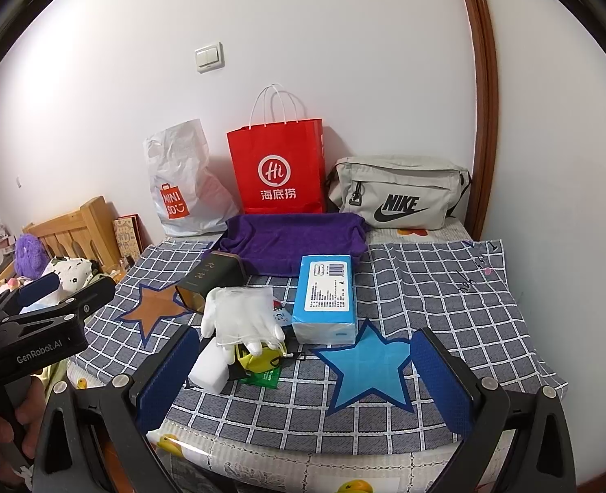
Length of the straight line joining the white foam block seen at <211, 366> and the blue tissue pack seen at <327, 297>? Tell me briefly. -> 198 mm or so.
Camera distance of the green packet seen at <262, 376>? Tell me briefly. -> It's about 313 mm away.
I want to know how far the dark tin seen at <213, 279> is from the camera. Tell me briefly. -> 423 mm from the camera.
distance from camera to the white foam block seen at <211, 366>? Tell me briefly. -> 303 mm or so.
